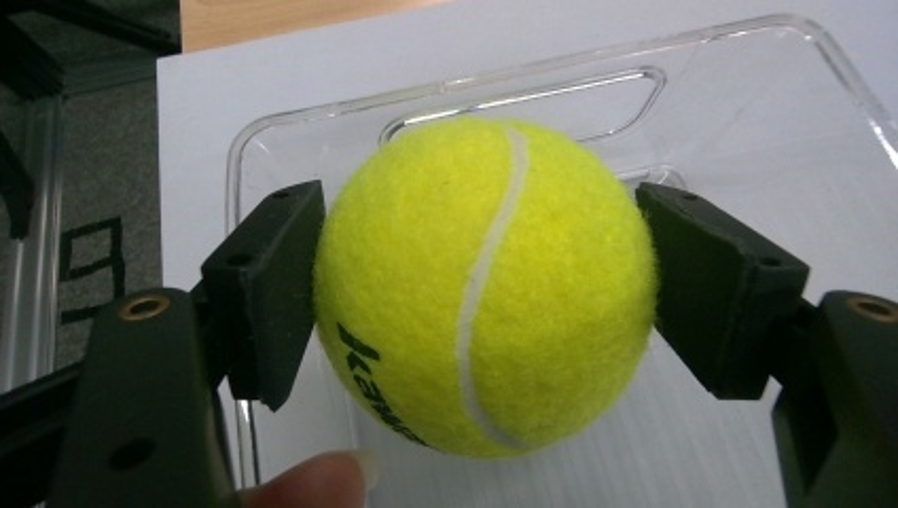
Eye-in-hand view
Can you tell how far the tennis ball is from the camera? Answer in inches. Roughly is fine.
roughly 3 inches

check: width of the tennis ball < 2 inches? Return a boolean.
false

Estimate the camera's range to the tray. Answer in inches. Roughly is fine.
roughly 8 inches

